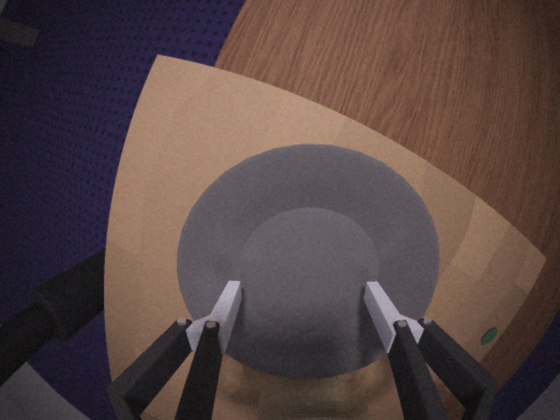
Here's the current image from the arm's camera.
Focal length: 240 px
Along the camera's viewing axis, the spot at pixel (x=338, y=93) is one hundred thirty-one millimetres out.
Along the camera's viewing axis, the coin at (x=489, y=336) is one hundred fifty-seven millimetres out.
Along the camera's viewing axis, the plate at (x=308, y=256) is one hundred fifty-one millimetres out.
